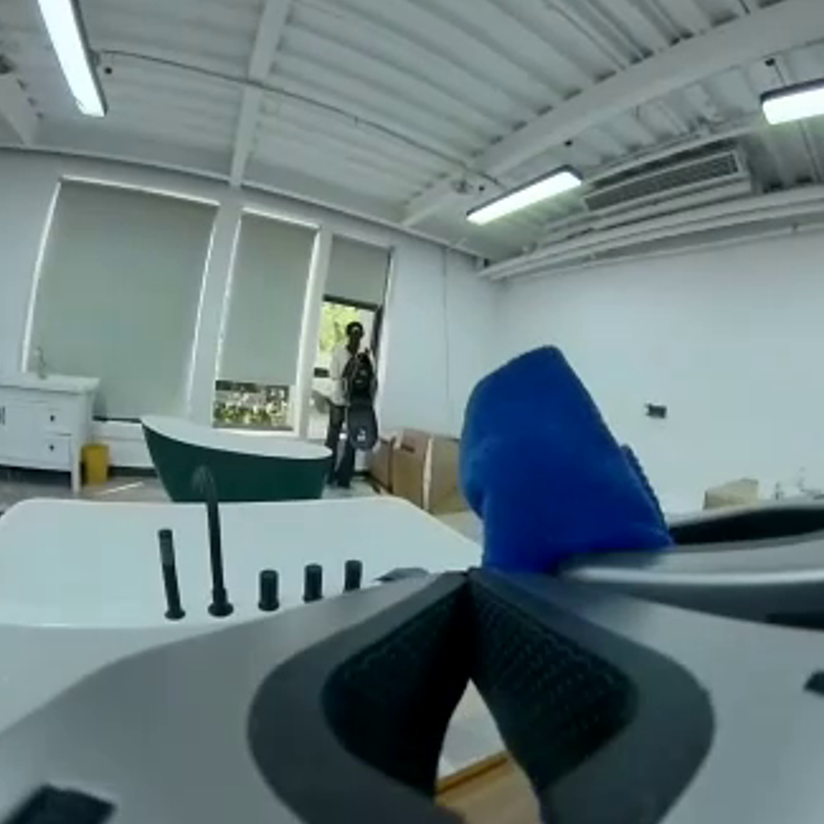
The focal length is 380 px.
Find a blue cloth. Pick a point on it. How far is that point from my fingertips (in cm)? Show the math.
Where the fingertips would meet: pixel (491, 560), depth ≈ 11.0 cm
Blue cloth: pixel (553, 490), depth ≈ 10.8 cm
Ahead = object depth − fingertip depth = 10.8 − 11.0 = -0.2 cm
Right of the fingertips ≈ 1.8 cm
Down from the fingertips ≈ -2.2 cm
Distance = √(ahead² + right² + down²) = √((-0.2)² + 1.8² + (-2.2)²) = 2.8 cm
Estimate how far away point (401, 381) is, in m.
4.04
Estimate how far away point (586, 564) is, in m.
0.10
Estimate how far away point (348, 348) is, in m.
3.45
